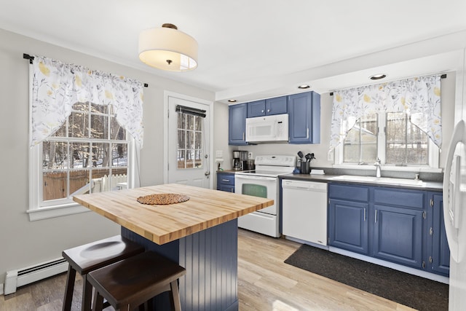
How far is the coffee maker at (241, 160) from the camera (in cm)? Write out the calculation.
Edges: (240, 150), (240, 169)
Real size ≈ 38.0 cm
Size in the image = 169 − 150 = 19 px
Focal length ≈ 220 px
Depth = focal length × real size / size in the image = 220 × 38.0 / 19 = 440.0 cm
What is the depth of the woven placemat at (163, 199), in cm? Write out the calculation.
Edges: (136, 199), (189, 199)
Real size ≈ 38.7 cm
Size in the image = 189 − 136 = 53 px
Depth = focal length × real size / size in the image = 220 × 38.7 / 53 = 160.6 cm
